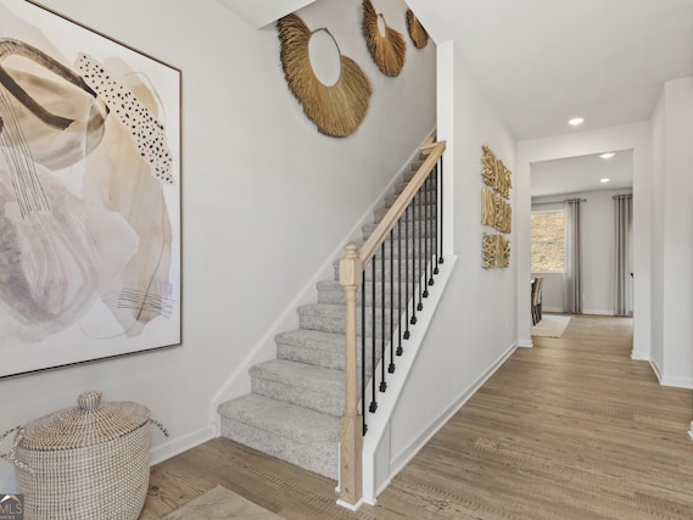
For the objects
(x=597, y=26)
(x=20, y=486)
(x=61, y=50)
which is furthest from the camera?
(x=597, y=26)

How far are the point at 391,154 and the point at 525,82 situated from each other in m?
1.49

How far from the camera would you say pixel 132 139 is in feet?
6.64

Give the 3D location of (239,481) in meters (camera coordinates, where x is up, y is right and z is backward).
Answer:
(-1.14, -0.55, -2.00)

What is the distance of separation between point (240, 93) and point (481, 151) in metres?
2.13

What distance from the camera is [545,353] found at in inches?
191

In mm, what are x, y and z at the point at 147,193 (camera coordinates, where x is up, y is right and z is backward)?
(362, -1076, -2090)

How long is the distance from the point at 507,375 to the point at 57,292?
147 inches

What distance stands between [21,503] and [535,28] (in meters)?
3.82

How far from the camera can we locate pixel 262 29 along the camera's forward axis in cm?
282

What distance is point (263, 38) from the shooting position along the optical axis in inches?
111

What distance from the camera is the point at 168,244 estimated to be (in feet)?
7.16

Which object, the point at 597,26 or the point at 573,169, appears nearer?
the point at 597,26

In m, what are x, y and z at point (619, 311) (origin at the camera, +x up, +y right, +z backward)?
(-1.08, 5.75, -8.43)

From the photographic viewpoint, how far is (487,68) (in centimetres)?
330

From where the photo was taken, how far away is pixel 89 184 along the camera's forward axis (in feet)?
6.08

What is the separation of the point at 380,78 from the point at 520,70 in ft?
4.93

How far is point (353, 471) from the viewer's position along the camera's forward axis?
182 centimetres

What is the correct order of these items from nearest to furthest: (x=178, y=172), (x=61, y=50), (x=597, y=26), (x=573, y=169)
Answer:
(x=61, y=50) → (x=178, y=172) → (x=597, y=26) → (x=573, y=169)

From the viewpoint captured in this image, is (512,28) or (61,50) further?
(512,28)

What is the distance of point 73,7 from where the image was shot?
5.97 feet

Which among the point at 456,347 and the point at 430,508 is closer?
the point at 430,508

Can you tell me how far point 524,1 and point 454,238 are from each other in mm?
1541
